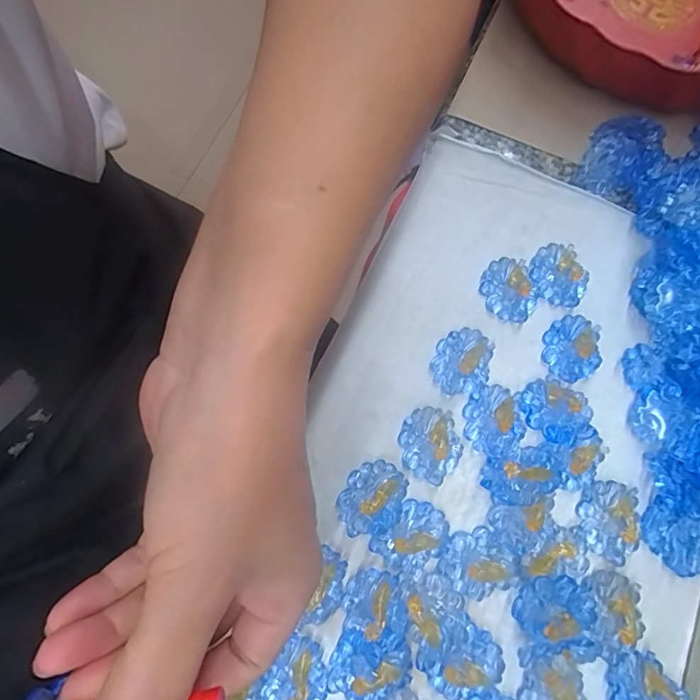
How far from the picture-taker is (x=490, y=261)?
10.25 inches

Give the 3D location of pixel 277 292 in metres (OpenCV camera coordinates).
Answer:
(-0.019, -0.015, 0.124)

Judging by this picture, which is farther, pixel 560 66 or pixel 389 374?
pixel 560 66

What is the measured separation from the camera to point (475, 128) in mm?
289

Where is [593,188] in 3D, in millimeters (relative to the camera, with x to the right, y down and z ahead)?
(144, -95, 269)

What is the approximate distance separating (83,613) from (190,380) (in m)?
0.086

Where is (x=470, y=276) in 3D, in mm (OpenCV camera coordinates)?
(70, -42, 262)

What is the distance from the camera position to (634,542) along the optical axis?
8.29 inches

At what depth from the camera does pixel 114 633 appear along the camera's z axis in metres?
0.139

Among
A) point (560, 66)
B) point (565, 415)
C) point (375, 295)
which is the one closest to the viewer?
point (565, 415)

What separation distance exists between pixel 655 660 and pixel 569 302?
17.8 centimetres

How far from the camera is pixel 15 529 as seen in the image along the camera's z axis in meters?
0.259

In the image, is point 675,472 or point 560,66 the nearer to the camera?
point 675,472

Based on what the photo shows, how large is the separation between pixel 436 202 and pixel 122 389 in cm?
21.6

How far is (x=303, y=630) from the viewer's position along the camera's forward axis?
0.671ft

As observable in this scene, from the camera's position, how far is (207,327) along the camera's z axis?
124mm

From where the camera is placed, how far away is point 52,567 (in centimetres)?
26.9

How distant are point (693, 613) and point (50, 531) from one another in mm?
339

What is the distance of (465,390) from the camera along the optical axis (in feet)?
0.785

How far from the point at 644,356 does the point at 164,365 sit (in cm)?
24.1

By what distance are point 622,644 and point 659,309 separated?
0.167 meters

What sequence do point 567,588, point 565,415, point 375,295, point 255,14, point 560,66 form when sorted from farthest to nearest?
point 255,14 > point 560,66 > point 375,295 > point 565,415 > point 567,588

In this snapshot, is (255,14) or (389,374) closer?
(389,374)
